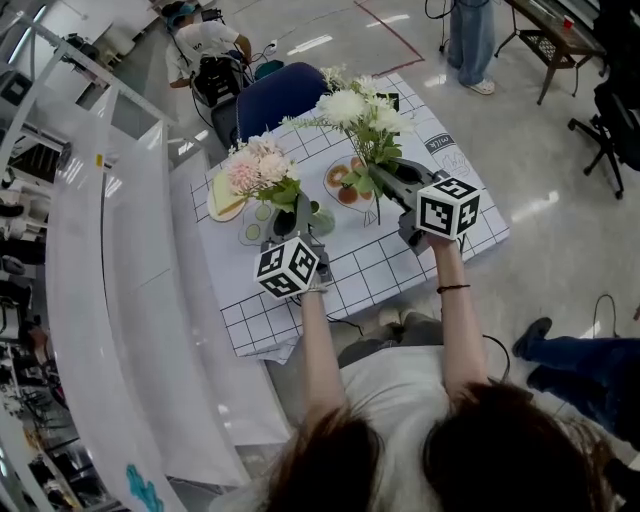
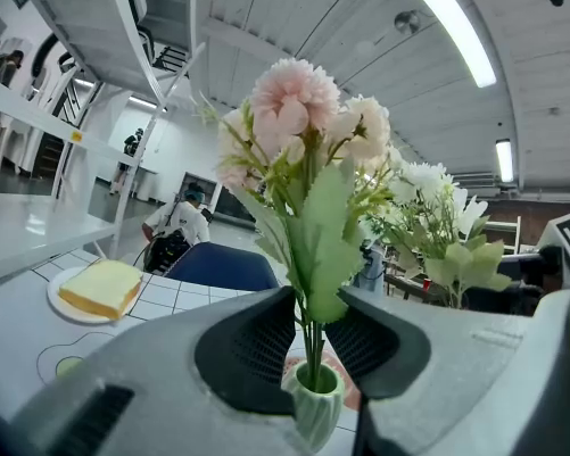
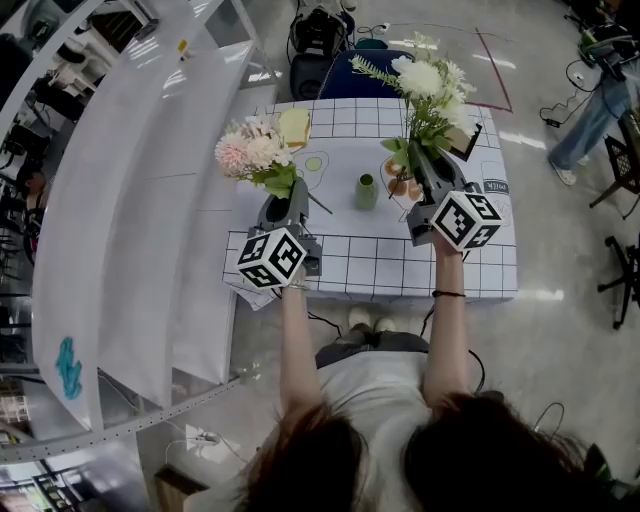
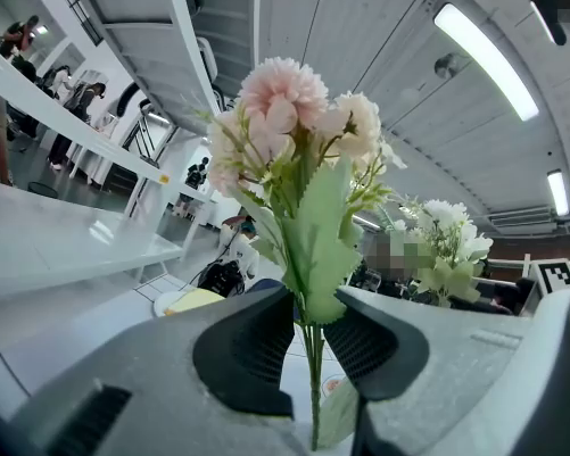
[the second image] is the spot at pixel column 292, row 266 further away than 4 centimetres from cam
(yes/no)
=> Yes.
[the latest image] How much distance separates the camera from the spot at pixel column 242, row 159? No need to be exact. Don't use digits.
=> Ten centimetres.
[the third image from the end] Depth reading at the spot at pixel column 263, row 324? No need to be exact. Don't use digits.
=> Eight centimetres.
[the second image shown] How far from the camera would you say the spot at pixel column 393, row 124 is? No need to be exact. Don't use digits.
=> Two hundred fourteen centimetres.
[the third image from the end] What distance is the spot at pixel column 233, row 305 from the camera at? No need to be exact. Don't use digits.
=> Eight centimetres.
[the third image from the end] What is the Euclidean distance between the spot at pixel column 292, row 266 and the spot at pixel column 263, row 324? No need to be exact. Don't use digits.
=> Four centimetres.
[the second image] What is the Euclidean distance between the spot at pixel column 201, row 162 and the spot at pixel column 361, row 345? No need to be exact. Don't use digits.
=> Four hundred ninety-six centimetres.
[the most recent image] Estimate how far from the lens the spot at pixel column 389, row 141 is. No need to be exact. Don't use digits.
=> One hundred ninety-seven centimetres.
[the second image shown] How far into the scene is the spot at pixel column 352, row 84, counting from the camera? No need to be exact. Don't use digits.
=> One hundred seventy centimetres.
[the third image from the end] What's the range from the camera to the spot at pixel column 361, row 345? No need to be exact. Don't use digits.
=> Eight centimetres.
